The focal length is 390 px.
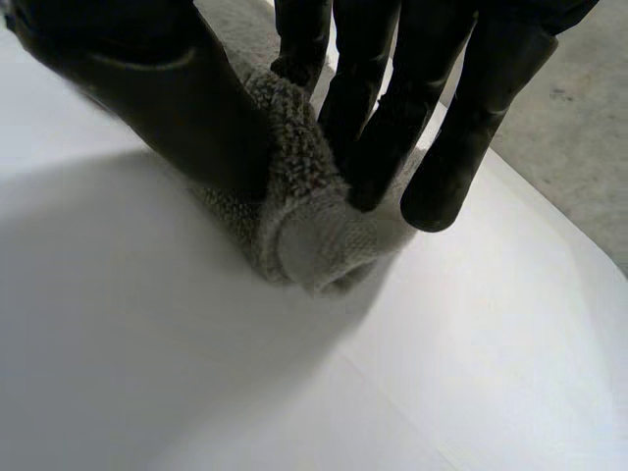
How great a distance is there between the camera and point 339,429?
0.345 feet

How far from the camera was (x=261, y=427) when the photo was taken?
0.093 m

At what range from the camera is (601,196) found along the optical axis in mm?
529

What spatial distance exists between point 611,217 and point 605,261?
0.083m

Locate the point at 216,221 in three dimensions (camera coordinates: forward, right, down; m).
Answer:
(0.127, -0.031, -0.004)

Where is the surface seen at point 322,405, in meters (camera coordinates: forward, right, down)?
(0.106, 0.003, 0.048)

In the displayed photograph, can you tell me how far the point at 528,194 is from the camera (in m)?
0.488

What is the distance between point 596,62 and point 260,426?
60.0 centimetres

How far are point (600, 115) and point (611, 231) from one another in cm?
16.2

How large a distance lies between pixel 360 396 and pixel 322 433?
0.019 metres

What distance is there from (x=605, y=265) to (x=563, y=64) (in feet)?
0.864

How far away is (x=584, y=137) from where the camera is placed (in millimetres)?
516

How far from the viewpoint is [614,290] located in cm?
39.2

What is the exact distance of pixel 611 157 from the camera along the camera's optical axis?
0.509 metres

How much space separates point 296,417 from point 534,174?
57.8 centimetres

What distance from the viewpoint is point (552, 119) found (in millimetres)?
525

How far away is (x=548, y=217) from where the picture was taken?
0.459 metres

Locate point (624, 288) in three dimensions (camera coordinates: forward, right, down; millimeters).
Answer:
(429, 352, 64)
